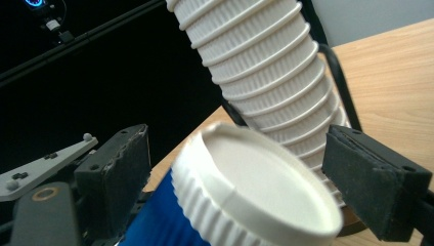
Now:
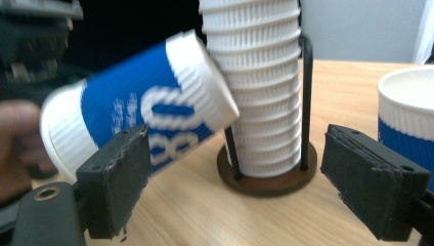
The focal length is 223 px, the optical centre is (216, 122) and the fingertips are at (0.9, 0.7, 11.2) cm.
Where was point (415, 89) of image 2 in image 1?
out of view
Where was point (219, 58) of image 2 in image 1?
[238, 104]
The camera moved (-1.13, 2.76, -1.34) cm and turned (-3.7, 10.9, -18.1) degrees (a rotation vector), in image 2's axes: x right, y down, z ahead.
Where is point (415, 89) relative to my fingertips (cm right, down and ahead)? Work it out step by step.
Match in image 1: out of view, so can't triangulate
Depth by eye ~ 17.6 cm
Right of the camera = (x - centre x) * depth / focal length = (415 - 216) * 17.6 / 223 = 15.7 cm
Down from the camera = (y - centre y) * depth / focal length = (89 - 122) * 17.6 / 223 = -2.6 cm
Offset = (right, down, depth) - fingertips = (15.7, -2.6, 17.6) - (0.9, 0.7, 11.2) = (14.8, -3.3, 6.4) cm
Between the fingers? no
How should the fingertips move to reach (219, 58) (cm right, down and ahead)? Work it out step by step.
Match in image 1: (238, 104)
Lens distortion: small
Corrected for the turn = (238, 104) rotated by (3.7, -10.9, 18.1) degrees = (203, 91)
Shift in y = 91 - 58 = 33 px
Pixels from centre = 91 - 122 = -31 px
Depth = (focal length * move down - pixels from centre * move ahead) / shift = (223 * 2.76 - (-31) * (-1.34)) / 33 = (615.48 - 41.54) / 33 = 573.94 / 33 = 17.4 cm
Right of the camera = (x - centre x) * depth / focal length = (219 - 216) * 17.4 / 223 = 0.2 cm
Down from the camera = (y - centre y) * depth / focal length = (58 - 122) * 17.4 / 223 = -5.0 cm
Offset = (right, down, depth) - fingertips = (0.2, -5.0, 17.4) - (0.9, 0.7, 11.2) = (-0.7, -5.7, 6.2) cm
Between the fingers? no
